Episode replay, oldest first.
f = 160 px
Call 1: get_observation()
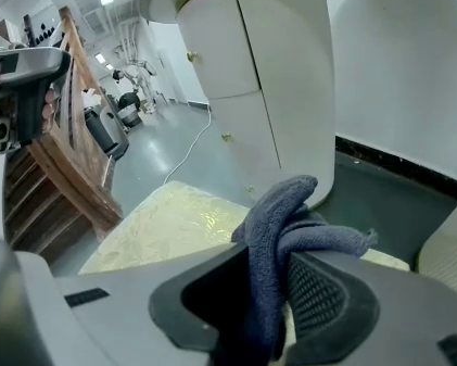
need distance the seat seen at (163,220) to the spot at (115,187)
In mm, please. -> About 1548mm
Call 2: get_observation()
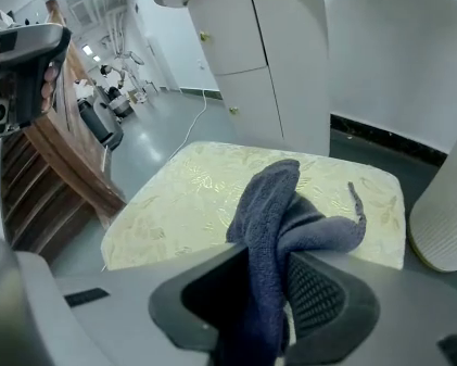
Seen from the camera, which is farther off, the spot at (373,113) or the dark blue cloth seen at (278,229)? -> The spot at (373,113)
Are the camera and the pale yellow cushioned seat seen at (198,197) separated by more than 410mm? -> No
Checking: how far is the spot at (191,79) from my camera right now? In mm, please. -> About 1972mm
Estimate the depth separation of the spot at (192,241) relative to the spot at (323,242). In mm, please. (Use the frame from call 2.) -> About 74mm
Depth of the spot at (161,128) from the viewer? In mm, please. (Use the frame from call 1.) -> About 2234mm
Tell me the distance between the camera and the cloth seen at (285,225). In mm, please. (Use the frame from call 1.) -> About 99mm
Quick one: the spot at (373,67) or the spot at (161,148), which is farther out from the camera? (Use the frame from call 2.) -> The spot at (161,148)
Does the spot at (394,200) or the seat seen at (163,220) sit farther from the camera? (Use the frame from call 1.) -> The spot at (394,200)
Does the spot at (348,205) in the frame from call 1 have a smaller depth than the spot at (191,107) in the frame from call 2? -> Yes
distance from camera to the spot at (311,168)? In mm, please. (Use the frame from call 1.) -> About 462mm
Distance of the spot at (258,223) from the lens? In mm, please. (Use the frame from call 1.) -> About 101mm
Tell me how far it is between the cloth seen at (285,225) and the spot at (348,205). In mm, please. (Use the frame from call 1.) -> About 624mm
